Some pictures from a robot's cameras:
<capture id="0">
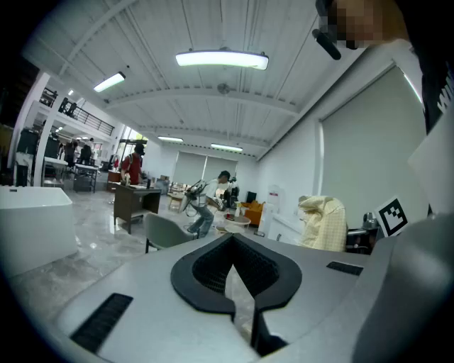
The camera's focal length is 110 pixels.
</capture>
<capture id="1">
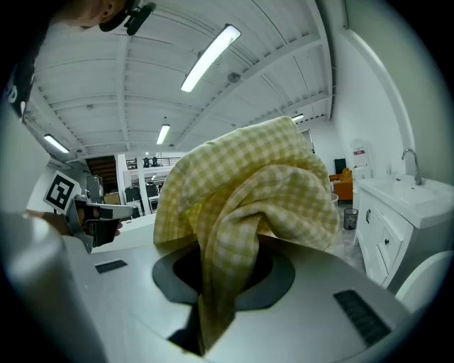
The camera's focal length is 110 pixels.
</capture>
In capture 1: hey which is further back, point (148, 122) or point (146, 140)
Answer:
Point (146, 140) is more distant.
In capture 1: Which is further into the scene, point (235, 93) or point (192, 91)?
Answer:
The farther one is point (235, 93).
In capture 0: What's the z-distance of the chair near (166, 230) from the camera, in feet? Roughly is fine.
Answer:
The camera is 2 feet from the chair near (166, 230).
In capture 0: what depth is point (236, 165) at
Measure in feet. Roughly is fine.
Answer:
Approximately 17 feet.
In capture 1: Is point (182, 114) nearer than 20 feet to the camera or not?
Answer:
Yes
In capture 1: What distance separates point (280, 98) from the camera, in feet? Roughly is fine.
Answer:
It's roughly 8 feet from the lens.
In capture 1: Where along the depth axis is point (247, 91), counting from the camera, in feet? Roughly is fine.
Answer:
Roughly 7 feet.
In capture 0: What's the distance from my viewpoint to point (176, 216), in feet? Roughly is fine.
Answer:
9 feet from the camera.
